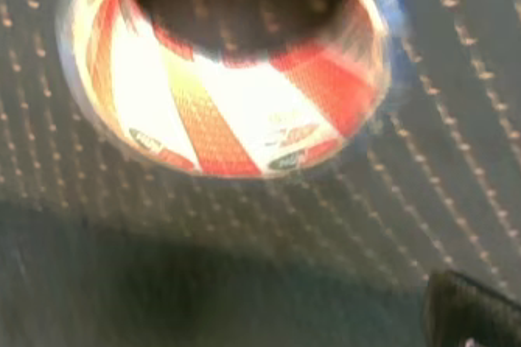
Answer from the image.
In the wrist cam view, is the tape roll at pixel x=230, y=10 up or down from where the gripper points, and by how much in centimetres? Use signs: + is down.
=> -2.7
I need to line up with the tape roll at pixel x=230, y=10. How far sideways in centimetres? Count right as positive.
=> +1.1
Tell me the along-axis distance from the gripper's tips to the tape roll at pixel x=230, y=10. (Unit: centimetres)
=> 9.2
